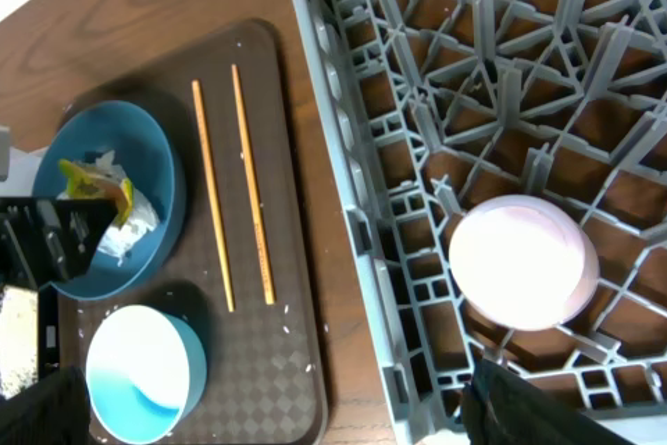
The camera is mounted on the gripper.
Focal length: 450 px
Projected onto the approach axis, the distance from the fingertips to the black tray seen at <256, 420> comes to 8.6 inches.
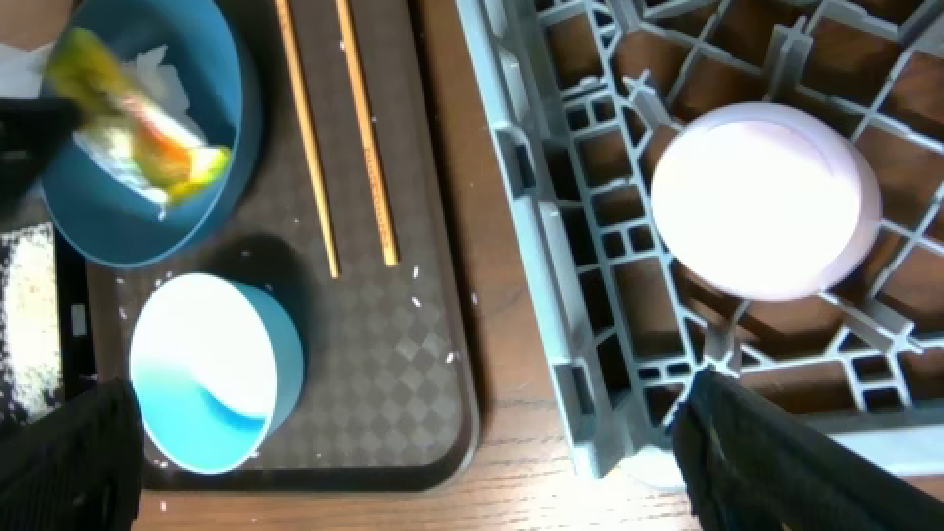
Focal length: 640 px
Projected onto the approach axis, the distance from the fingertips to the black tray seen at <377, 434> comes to 8.6 inches.
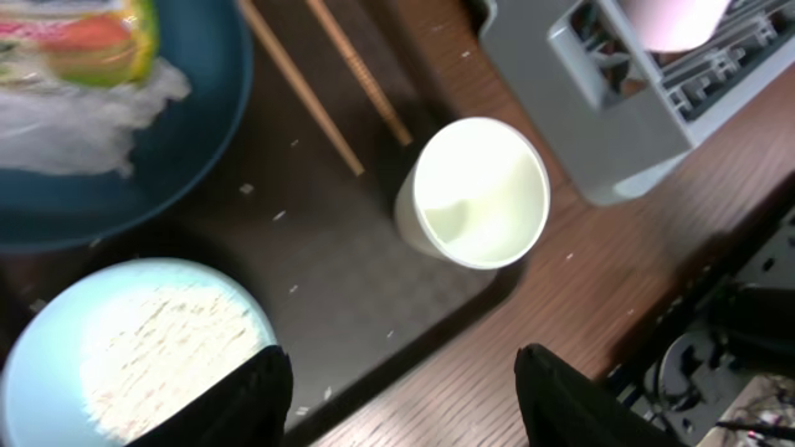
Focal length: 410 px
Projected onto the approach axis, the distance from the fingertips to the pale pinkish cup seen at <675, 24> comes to 8.4 inches.
